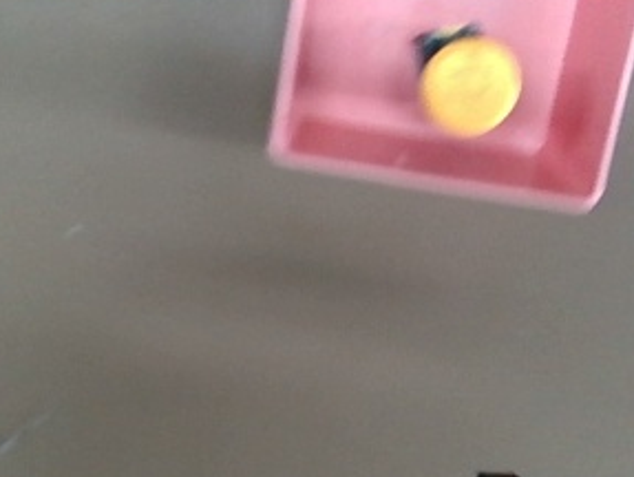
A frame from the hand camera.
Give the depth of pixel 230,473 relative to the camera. 19.2 inches
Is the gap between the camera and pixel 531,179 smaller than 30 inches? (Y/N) Y
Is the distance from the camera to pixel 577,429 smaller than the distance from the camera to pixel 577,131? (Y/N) N
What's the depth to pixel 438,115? 13.6 inches
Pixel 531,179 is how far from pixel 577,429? 6.4 inches
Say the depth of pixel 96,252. 17.6 inches
